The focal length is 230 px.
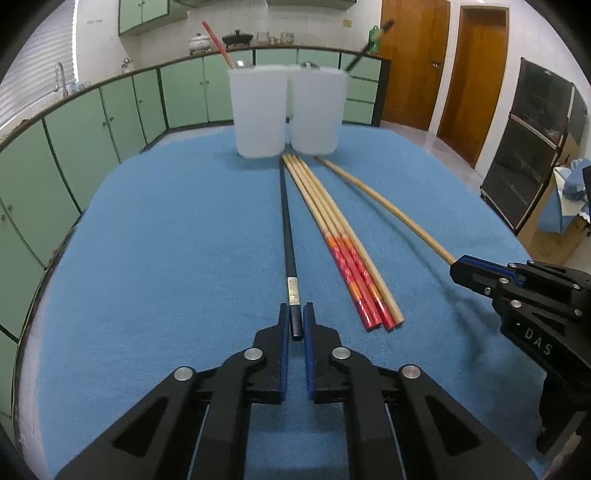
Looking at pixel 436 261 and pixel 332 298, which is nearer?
pixel 332 298

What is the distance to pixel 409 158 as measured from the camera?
1.015 feet

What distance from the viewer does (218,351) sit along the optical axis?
4.66 inches

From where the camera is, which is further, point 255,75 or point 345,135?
point 345,135

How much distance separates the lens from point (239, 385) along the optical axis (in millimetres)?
60

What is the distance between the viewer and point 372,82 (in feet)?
4.906

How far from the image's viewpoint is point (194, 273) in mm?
153

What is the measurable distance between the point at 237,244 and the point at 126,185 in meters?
0.213

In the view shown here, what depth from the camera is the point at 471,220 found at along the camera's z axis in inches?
8.47

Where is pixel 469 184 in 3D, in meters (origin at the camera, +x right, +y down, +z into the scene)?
(1.408, -0.539, 1.377)

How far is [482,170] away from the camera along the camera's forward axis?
151.5 centimetres

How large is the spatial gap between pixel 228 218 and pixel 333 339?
0.144m

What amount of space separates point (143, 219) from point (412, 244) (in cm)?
25.7

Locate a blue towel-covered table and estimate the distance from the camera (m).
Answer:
[166,258], 0.160 m

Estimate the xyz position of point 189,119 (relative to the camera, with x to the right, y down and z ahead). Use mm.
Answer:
(-1016, -1258, 1738)

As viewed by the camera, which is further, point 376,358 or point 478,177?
point 478,177

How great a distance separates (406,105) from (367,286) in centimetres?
285.2

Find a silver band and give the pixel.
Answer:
(293,290)

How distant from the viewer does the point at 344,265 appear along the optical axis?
15.9 cm
